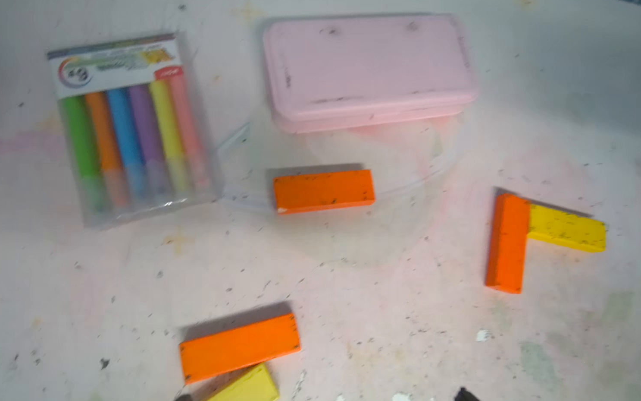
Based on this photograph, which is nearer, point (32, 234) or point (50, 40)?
point (32, 234)

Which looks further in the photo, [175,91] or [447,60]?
[447,60]

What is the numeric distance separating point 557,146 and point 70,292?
1.581 ft

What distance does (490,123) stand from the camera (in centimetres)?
31.9

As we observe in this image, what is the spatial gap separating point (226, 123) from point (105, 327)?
0.590 ft

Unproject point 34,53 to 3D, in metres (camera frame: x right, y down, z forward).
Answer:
(-0.231, -0.110, 0.251)

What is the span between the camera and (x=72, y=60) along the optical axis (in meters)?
0.242

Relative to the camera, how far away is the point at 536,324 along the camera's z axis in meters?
0.273

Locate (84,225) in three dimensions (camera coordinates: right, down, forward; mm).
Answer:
(-175, 18, 216)

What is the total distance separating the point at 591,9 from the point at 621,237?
0.883ft

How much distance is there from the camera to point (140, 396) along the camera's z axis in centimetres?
20.5

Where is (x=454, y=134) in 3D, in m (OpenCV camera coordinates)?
(0.138, -0.062, 0.308)

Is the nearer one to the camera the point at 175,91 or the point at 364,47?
the point at 175,91

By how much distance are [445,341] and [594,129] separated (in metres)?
0.297

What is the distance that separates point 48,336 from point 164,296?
0.266 ft

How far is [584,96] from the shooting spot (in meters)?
0.353

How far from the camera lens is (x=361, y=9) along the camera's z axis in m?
0.321

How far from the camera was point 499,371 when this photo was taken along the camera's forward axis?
255mm

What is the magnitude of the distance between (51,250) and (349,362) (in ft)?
0.812

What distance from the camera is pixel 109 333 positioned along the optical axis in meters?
0.212

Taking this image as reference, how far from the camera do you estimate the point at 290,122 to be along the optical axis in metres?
0.257
